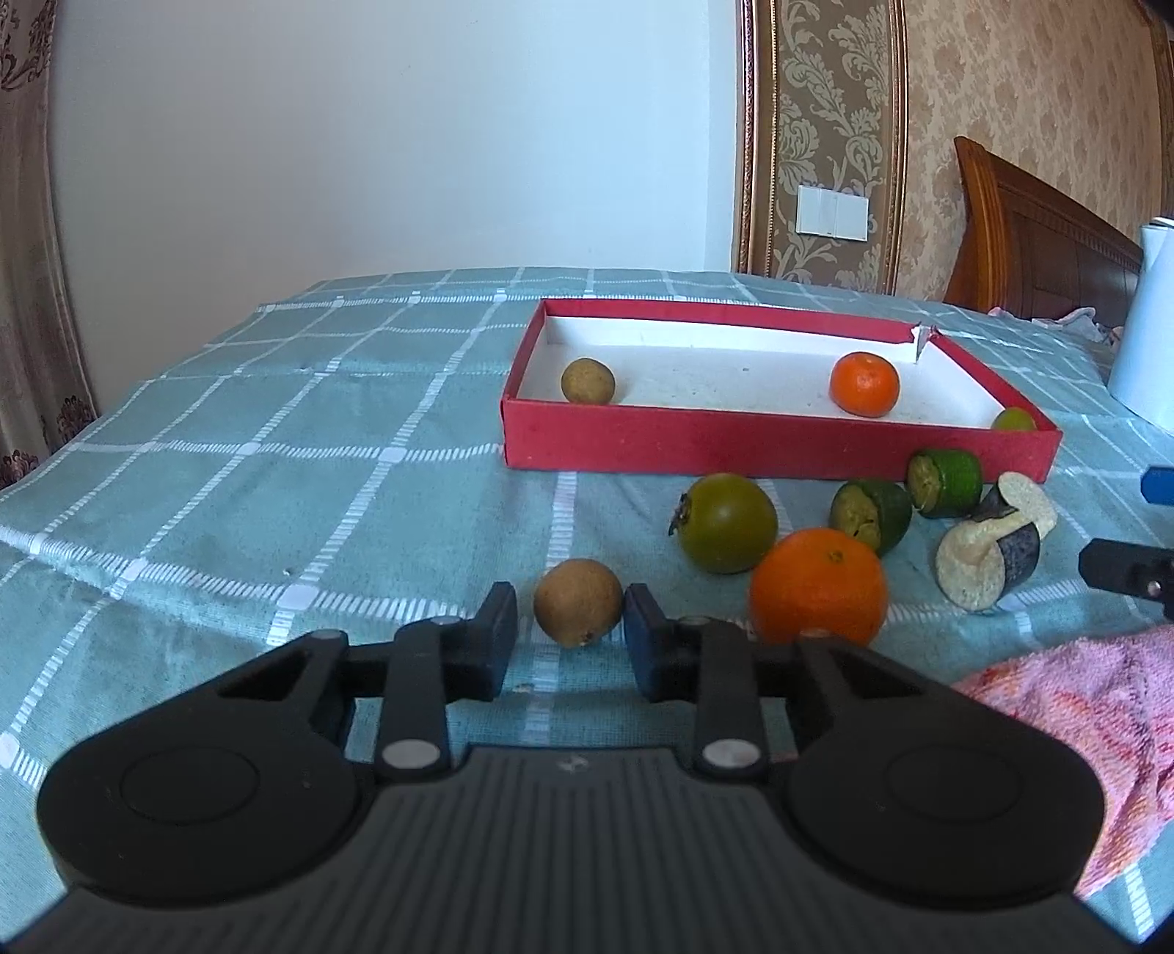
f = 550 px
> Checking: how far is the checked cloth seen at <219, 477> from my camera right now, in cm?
24.3 centimeters
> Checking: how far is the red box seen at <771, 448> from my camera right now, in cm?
23.2 centimeters
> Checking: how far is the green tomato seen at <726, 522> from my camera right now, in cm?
17.6 centimeters
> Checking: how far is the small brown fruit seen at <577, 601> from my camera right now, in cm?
14.9 centimeters
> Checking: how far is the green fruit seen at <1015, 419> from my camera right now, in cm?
24.1 centimeters
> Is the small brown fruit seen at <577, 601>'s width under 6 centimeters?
Yes
